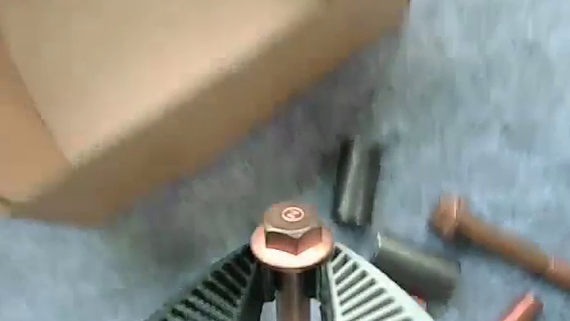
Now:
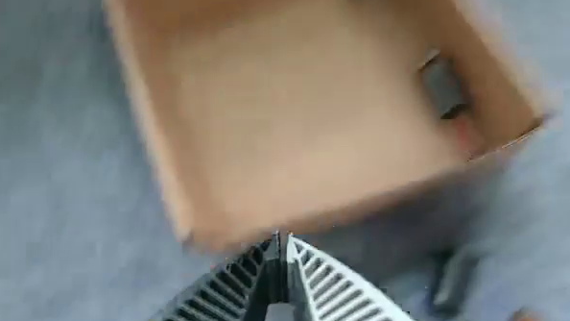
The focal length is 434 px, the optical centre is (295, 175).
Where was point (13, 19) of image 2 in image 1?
out of view
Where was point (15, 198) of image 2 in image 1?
out of view
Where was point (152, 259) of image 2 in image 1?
[15, 275]
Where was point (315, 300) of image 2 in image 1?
on the gripper
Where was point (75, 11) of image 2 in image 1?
out of view
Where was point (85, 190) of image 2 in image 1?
out of view
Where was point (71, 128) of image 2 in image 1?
out of view
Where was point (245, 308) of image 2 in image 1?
on the gripper
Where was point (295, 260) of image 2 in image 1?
on the gripper
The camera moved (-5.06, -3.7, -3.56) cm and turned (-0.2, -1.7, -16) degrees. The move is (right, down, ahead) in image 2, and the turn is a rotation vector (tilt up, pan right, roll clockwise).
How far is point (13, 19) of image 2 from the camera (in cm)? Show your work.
Match in image 1: out of view, so can't triangulate
Depth by eye ≈ 28.6 cm
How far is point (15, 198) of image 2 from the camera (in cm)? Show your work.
Match in image 1: out of view, so can't triangulate
Depth by eye ≈ 25.1 cm
